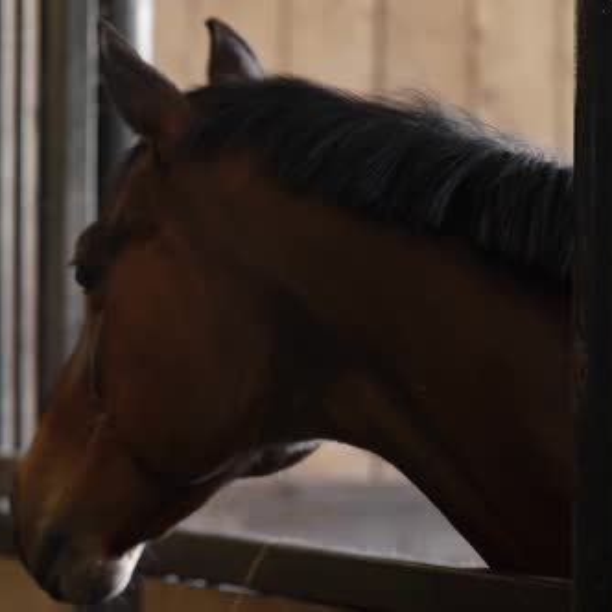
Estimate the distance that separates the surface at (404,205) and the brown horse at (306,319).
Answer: approximately 0.20 metres
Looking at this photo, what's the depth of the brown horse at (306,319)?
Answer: approximately 2.99 metres
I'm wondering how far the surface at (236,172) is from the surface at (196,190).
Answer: approximately 0.06 metres
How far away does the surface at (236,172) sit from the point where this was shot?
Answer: approximately 3.06 metres
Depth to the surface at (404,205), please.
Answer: approximately 2.92 metres
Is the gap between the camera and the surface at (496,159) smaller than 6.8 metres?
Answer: yes
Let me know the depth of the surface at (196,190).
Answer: approximately 3.08 metres
